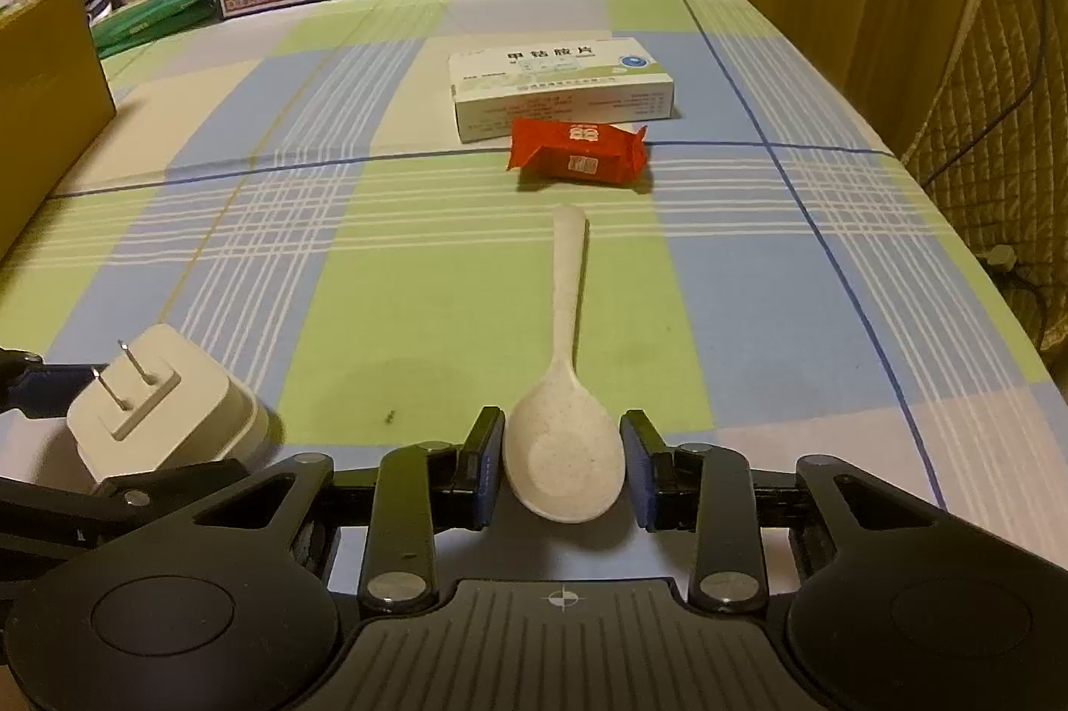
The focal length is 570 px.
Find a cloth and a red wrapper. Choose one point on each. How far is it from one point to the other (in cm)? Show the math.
Cloth: at (283, 195), depth: about 27.1 cm
Red wrapper: at (570, 151), depth: about 26.4 cm
Gap in the image plane: about 15.1 cm
Depth gap = 27.1 - 26.4 = 0.7 cm
Total distance = sqrt(gap in the image plane^2 + depth gap^2) = sqrt(15.1^2 + 0.7^2) = 15.1 cm
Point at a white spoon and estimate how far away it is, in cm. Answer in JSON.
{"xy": [565, 465], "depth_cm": 14.4}
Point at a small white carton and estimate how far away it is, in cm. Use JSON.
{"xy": [611, 83], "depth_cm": 29.7}
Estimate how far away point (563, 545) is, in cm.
14.5
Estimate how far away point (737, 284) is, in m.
0.226
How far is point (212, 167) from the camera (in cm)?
29.4
